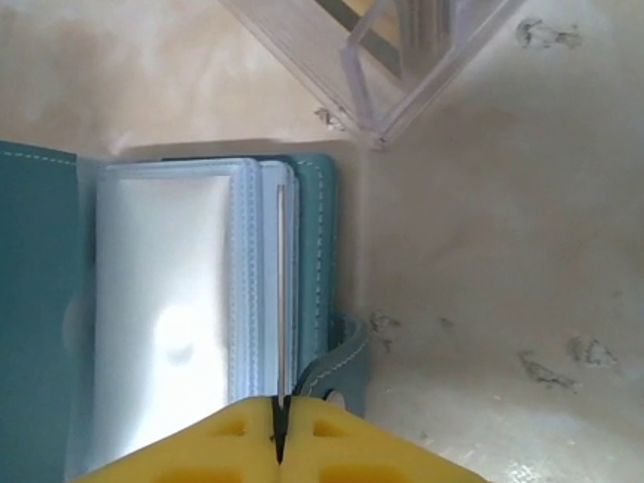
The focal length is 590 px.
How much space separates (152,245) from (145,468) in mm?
105

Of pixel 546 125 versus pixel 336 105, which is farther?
pixel 336 105

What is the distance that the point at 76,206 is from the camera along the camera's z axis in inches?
6.84

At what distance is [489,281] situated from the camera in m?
0.140

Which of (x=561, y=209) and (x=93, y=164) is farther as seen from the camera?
(x=93, y=164)

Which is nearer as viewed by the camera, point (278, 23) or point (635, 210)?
point (635, 210)

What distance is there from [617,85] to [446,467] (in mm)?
95

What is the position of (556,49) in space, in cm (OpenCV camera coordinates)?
(5.2, -4.3, 13.2)

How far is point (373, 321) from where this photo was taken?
0.503 ft

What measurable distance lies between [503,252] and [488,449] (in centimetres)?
4.6

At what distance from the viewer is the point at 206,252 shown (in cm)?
15.9

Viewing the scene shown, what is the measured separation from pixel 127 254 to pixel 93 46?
3.06 inches

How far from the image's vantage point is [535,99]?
5.30 inches

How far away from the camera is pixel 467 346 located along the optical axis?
0.143 metres

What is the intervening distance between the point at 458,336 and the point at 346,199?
0.044m

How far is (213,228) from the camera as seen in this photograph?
157mm

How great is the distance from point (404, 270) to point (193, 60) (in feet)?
0.299

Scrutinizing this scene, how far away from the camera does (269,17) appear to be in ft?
0.537

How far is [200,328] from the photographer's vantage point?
0.161 meters

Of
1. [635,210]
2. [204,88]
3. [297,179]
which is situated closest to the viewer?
[635,210]

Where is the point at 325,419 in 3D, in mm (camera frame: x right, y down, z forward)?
(0, 25, 84)

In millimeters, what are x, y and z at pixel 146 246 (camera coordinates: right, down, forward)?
(-51, 1, 169)

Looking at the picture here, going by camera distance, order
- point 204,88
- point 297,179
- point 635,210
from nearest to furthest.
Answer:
point 635,210 → point 297,179 → point 204,88
